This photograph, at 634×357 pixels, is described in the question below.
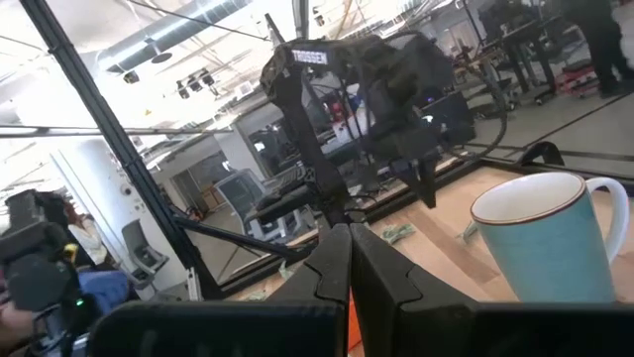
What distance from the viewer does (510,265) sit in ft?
0.957

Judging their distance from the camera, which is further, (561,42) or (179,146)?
(179,146)

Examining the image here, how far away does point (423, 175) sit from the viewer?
0.471 m

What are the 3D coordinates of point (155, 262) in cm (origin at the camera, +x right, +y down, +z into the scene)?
(-183.8, 91.1, 359.3)

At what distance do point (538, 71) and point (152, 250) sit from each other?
475.1 cm

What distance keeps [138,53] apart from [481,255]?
389.9 cm

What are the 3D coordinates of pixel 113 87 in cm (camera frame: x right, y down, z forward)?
(-243.4, -110.2, 378.5)

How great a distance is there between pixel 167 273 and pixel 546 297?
396.3 centimetres

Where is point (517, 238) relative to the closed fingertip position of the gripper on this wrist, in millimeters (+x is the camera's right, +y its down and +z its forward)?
(157, 30, 161)

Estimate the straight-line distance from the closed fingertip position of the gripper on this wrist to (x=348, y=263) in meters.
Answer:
0.033

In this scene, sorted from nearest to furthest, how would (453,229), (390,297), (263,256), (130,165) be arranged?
(390,297), (453,229), (130,165), (263,256)

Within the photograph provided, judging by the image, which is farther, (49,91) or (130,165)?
(49,91)

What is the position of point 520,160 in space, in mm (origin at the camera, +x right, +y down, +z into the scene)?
(385, -40, 611)

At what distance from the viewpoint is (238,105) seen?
13.955ft

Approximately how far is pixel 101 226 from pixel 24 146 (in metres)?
1.130

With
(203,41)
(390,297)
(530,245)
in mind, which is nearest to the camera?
(390,297)

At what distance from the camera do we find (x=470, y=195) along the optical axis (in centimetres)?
63.5

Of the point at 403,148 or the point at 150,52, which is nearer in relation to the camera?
the point at 403,148

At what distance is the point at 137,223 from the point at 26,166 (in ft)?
4.169

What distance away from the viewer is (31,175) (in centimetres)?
340.5

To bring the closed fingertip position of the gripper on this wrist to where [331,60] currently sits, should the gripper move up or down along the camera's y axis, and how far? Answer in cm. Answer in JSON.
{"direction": "up", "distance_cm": 20.5}

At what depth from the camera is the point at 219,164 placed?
13.907 ft

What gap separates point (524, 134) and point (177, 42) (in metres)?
3.793

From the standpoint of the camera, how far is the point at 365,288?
0.268ft

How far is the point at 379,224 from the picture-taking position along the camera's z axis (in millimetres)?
738

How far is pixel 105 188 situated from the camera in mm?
3563

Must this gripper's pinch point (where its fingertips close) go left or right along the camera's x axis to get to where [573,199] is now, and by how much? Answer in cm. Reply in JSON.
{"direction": "right", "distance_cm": 19.1}
